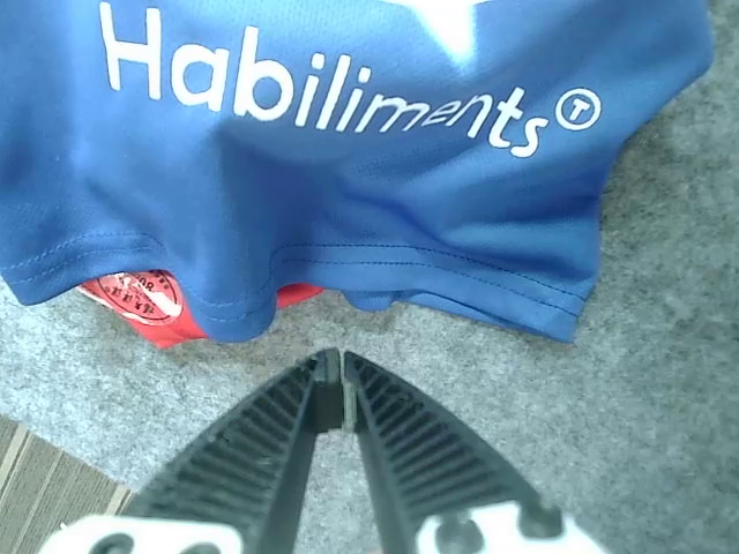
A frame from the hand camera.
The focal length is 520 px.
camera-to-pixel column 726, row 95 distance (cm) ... 18.5
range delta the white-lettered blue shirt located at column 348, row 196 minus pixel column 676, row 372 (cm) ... -2.8
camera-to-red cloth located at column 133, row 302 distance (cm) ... 19.9
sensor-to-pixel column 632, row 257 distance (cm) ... 19.8
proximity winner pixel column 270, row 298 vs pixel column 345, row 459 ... pixel column 270, row 298
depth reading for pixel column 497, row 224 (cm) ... 18.4
